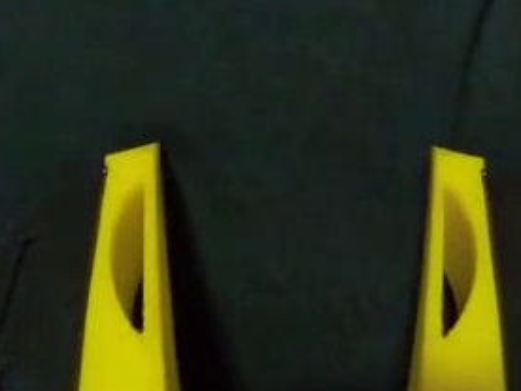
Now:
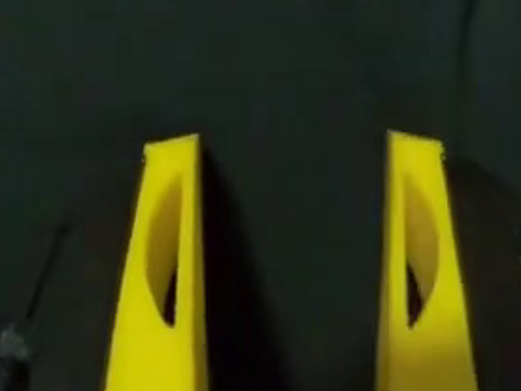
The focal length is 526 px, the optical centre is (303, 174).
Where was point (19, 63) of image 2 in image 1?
[17, 46]
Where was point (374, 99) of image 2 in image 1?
[378, 114]
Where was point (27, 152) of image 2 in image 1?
[18, 136]
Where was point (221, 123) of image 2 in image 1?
[226, 119]
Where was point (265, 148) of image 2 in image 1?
[269, 146]
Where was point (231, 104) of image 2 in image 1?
[236, 101]
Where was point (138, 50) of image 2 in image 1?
[142, 40]
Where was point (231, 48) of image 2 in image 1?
[237, 46]
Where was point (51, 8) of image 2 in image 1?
out of view
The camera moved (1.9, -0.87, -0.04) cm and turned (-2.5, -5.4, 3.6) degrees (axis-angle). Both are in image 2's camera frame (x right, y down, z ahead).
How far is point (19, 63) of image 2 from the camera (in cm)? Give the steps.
In image 1: (17, 46)
Lens distortion: too large to triangulate
Depth ≈ 22.3 cm
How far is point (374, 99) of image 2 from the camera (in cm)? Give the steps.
In image 1: (378, 114)
Lens distortion: small
Corrected for the turn = (378, 114) rotated by (2.5, 5.4, -3.6) degrees = (425, 83)
Disparity in x = 425 - 374 = 51 px
Pixels from centre = 425 - 303 = 122 px
Depth = (focal length × move right - pixels from centre × move ahead) / disparity = (526 × 1.9 - 122 × (-0.04)) / 51 = (999.4 - (-4.88)) / 51 = 1004.28 / 51 = 19.7 cm
